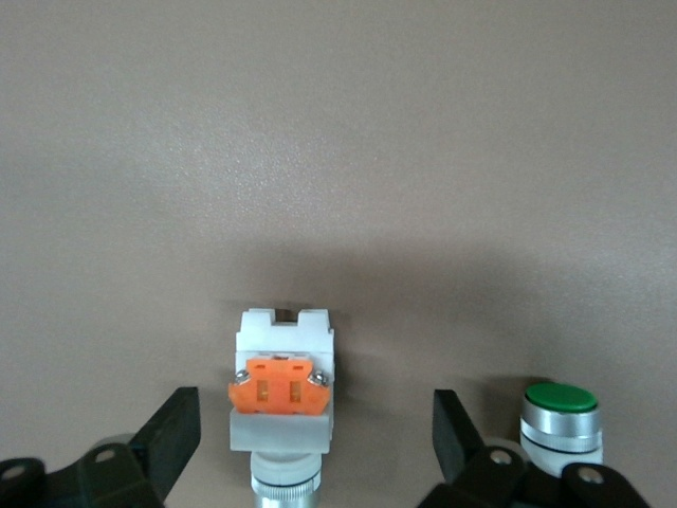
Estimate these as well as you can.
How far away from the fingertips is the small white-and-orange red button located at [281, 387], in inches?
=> 0.9 inches
